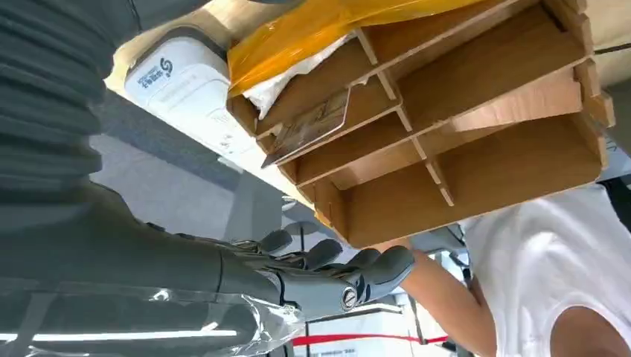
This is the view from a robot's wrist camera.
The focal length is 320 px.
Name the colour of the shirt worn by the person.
The person's shirt is white.
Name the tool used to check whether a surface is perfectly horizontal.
A spirit level
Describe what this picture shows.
A dark robotic hand is near a brown box with divided compartments that has a card in it, with a person in a sleeveless top beside it.
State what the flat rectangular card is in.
The brown divided box
Could you work out the distance between the spot at pixel x=454, y=303 and the card @ x=307, y=132? I need it in centimetres.
roughly 69.6 cm
